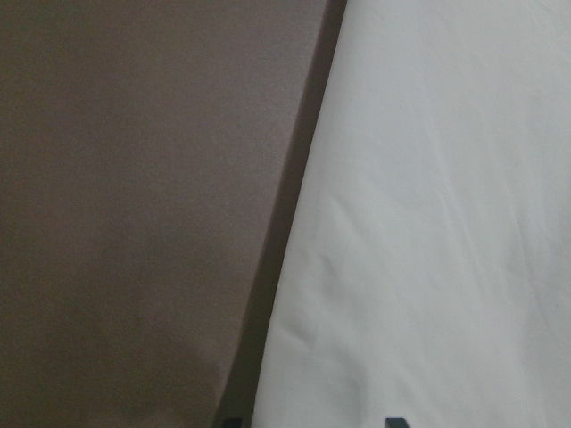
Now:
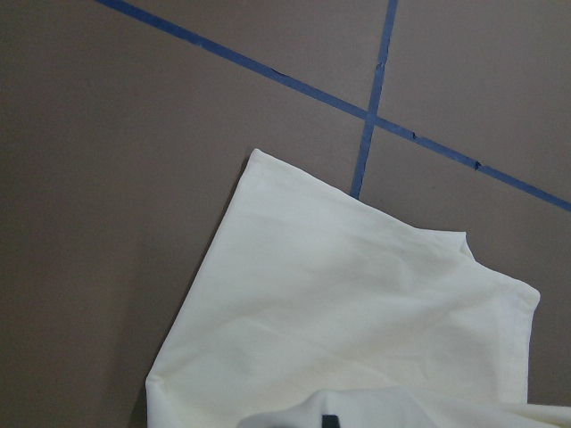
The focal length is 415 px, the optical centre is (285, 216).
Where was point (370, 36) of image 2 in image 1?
out of view
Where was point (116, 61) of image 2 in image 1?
out of view
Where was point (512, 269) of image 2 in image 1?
out of view
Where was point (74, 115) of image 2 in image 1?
out of view
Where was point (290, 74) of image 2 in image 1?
out of view
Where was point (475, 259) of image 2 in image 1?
out of view
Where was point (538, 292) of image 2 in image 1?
out of view
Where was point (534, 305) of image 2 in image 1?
out of view
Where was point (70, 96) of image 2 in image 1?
out of view
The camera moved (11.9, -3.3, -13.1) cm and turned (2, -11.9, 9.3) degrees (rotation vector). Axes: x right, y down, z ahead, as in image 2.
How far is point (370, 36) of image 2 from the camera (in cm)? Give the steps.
In image 1: out of view, so can't triangulate
Depth ~ 41.0 cm
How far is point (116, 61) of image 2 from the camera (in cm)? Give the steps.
In image 1: out of view, so can't triangulate
Depth ~ 32.0 cm
